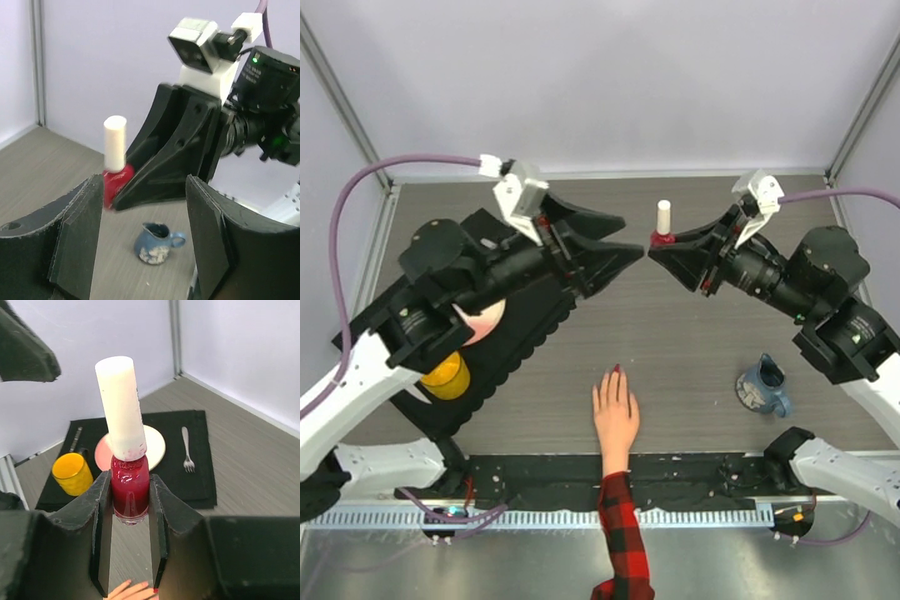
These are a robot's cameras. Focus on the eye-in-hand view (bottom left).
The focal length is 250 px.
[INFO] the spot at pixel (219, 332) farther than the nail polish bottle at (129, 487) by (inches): 25.8
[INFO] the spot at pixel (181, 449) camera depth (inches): 27.8
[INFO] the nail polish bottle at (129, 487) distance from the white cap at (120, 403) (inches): 1.7
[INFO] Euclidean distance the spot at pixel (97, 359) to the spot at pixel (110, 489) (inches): 30.4
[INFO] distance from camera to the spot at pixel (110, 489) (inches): 4.8
